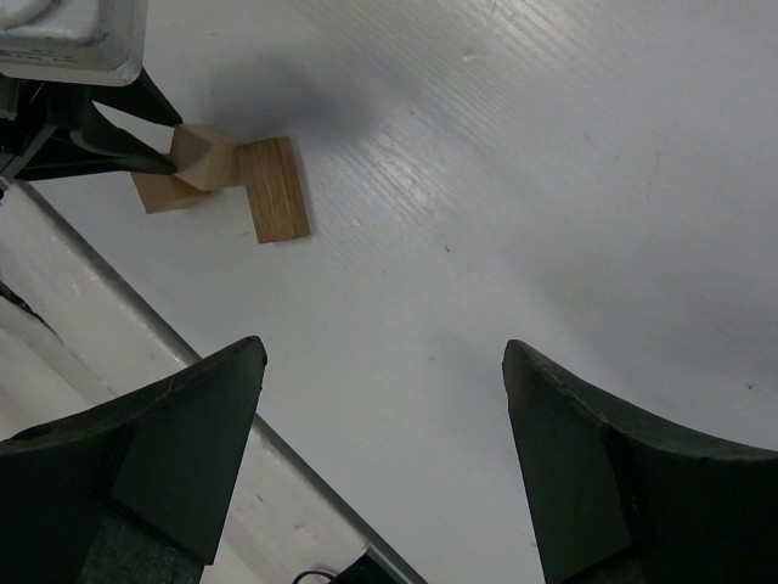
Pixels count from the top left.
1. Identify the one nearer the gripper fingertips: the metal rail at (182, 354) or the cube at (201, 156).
The cube is nearer.
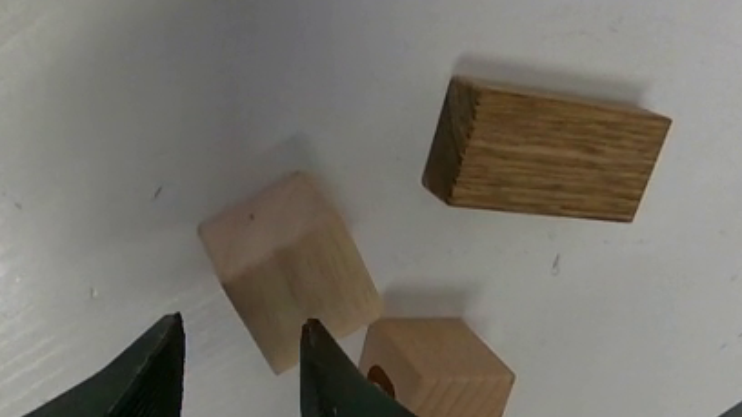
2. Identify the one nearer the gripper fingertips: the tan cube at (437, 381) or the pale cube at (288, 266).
The pale cube is nearer.
